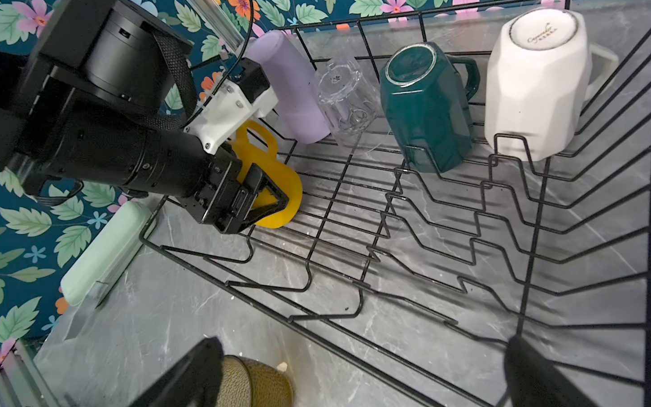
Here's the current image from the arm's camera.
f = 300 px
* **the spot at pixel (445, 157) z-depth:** 11.7 inches
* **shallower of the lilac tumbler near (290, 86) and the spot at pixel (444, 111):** The spot at pixel (444, 111)
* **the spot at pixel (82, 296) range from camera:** 21.4 inches
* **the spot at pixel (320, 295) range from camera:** 14.4 inches
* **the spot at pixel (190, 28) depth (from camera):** 29.3 inches
